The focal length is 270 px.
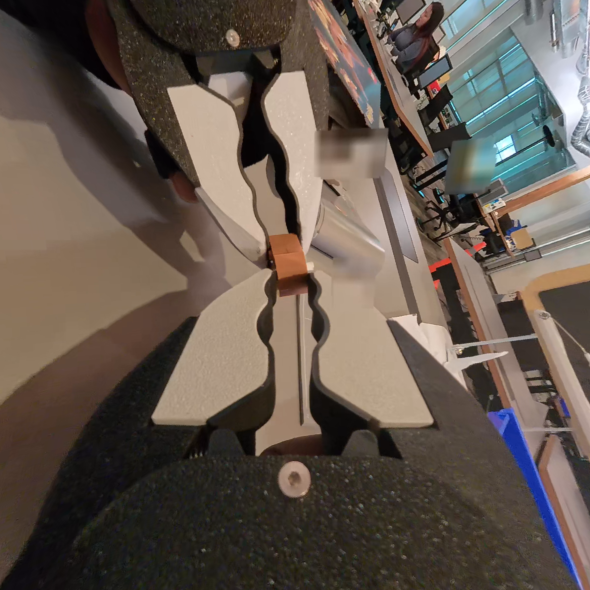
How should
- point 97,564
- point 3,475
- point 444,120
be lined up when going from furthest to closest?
point 444,120 → point 3,475 → point 97,564

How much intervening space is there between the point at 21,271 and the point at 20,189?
0.047m

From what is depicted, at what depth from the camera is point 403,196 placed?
0.692 meters

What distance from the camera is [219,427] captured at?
6.4cm

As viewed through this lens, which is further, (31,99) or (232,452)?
(31,99)

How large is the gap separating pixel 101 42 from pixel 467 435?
0.228m

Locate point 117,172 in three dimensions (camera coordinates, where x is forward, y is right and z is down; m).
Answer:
(0.184, -0.121, -0.084)

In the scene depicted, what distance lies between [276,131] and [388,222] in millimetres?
459

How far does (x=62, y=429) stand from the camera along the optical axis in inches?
4.96

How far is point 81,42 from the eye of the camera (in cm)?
16.5

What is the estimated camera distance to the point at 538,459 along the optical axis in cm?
138.4

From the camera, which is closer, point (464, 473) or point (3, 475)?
point (464, 473)

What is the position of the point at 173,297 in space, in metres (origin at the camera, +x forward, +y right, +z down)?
(0.183, -0.083, 0.001)

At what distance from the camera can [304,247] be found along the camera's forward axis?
6.29 inches

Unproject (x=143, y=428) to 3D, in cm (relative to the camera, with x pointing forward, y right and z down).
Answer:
(6.1, -3.4, 3.0)

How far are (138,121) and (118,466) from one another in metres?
0.244

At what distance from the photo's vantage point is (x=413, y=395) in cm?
7.0

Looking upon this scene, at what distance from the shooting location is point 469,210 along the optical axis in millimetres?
4071

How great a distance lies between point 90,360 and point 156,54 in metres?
0.146

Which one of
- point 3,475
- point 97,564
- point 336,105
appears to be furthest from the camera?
point 336,105

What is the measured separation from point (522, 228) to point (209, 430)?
645.1 centimetres

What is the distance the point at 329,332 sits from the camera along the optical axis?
3.51 inches
